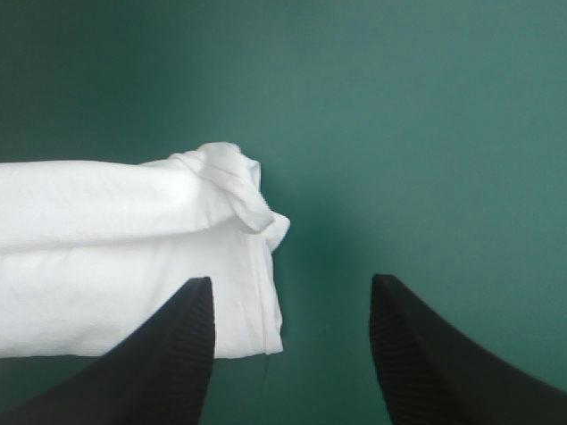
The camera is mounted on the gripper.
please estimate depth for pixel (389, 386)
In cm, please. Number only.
10.6

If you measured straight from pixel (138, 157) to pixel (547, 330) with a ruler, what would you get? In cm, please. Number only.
25.5

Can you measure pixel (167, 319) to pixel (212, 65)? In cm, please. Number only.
19.6

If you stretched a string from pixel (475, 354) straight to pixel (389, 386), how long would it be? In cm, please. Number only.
3.1

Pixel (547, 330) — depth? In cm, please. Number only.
25.5

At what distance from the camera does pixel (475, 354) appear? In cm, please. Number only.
8.1

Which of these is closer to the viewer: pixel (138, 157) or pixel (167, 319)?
pixel (167, 319)

